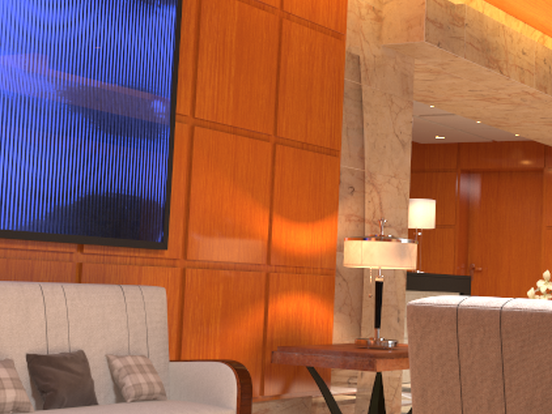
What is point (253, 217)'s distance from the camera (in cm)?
703

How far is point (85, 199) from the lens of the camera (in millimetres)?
5817

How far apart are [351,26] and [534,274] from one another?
8614 millimetres

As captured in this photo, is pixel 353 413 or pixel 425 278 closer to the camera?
pixel 353 413

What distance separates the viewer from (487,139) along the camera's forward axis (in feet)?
48.6

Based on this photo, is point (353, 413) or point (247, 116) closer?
point (247, 116)

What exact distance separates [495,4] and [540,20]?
41.4 inches

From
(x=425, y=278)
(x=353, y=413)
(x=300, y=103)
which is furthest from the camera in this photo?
(x=425, y=278)

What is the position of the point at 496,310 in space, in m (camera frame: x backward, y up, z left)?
(-2.72, -0.25, -0.52)

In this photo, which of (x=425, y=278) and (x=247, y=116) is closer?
(x=247, y=116)

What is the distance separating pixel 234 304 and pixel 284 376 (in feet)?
2.32

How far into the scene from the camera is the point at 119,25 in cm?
601

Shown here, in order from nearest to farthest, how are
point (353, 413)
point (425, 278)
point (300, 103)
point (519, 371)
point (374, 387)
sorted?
point (519, 371) → point (374, 387) → point (300, 103) → point (353, 413) → point (425, 278)

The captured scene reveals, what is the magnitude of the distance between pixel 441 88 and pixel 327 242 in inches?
112

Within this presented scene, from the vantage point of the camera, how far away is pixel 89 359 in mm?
5464

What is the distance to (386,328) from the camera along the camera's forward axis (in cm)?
845

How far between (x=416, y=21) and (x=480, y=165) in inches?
316

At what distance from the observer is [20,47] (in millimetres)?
5467

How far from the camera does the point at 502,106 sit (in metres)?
10.8

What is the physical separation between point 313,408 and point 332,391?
251 millimetres

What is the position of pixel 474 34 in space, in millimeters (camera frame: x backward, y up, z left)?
(-8847, 1337, -1533)

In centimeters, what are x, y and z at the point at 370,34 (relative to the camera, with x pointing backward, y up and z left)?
(-825, 124, -68)

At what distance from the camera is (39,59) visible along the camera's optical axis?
219 inches
